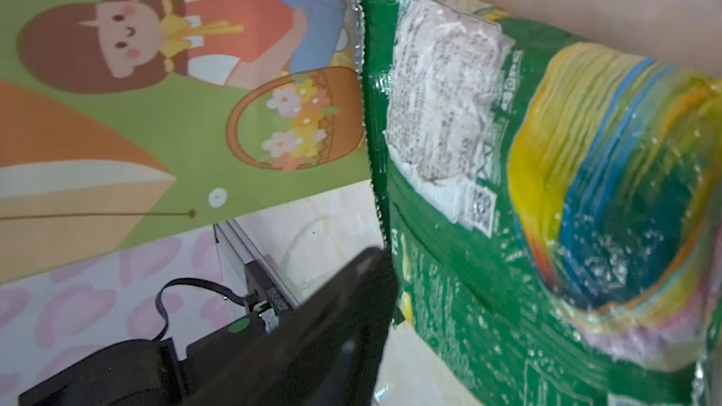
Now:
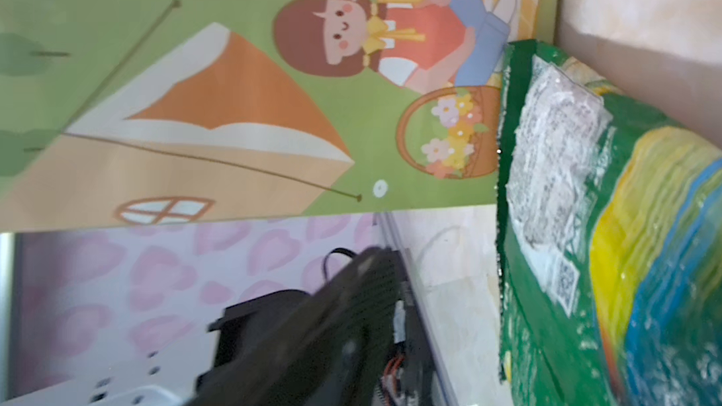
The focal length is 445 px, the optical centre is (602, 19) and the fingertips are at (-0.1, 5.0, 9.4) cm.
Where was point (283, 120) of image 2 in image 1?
[61, 153]
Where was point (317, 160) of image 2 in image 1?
[123, 186]
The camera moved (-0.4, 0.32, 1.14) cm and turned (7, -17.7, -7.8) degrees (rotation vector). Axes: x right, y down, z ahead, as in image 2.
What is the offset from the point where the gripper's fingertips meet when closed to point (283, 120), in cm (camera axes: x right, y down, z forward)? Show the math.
In image 1: (61, 153)
Lens distortion: small, but non-square pixels can throw off triangulation
Depth by eye ~ 15.6 cm
Right of the camera ~ -11.2 cm
Down from the camera ~ 3.3 cm
From the fingertips = (right, down, depth) - fingertips = (-11.2, 3.3, 15.6) - (-0.1, 5.0, 9.4) = (-11.1, -1.7, 6.2) cm
Between the fingers? no
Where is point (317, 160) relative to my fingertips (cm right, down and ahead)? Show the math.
In image 1: (123, 186)
Lens distortion: small
Corrected for the turn = (123, 186) rotated by (-7, 17.7, 7.8) degrees = (323, 157)
Parallax in x = 323 - 317 = 6 px, too small to triangulate
Depth by eye ~ 16.3 cm
Right of the camera ~ -10.5 cm
Down from the camera ~ 4.8 cm
From the fingertips = (right, down, depth) - fingertips = (-10.5, 4.8, 16.3) - (-0.1, 5.0, 9.4) = (-10.4, -0.2, 6.9) cm
Between the fingers? no
